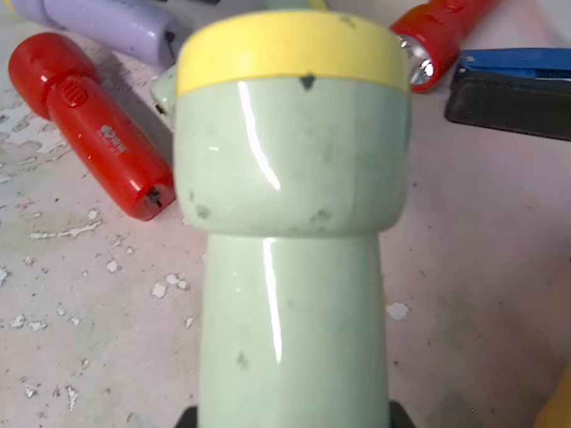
What depth would a depth sensor at the camera report for point (77, 136), in cm? -> 23.5 cm
What's the range from the camera to point (37, 235), in cm? -> 25.2 cm
point (432, 12) further than 16 cm from cam -> yes
Give me the range from the camera to point (554, 97). Give it in cm. -> 25.1 cm
What's the distance from my viewpoint to point (570, 285), in cm? -> 24.8 cm
